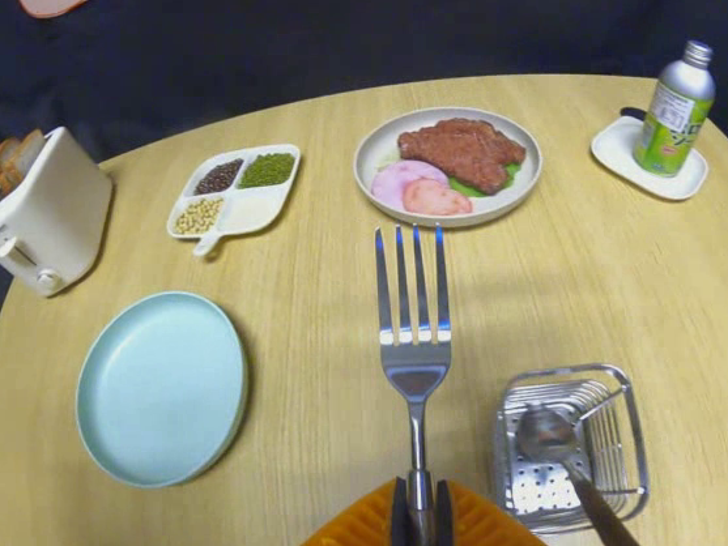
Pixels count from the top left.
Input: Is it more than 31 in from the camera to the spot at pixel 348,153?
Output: No
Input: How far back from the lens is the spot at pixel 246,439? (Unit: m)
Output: 0.339 m
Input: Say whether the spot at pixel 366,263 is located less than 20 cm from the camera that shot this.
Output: No
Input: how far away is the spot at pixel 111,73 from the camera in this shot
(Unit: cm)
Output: 65.3 cm
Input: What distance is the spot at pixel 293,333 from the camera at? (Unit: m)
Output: 0.394 m
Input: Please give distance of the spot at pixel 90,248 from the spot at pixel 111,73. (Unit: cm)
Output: 44.9 cm
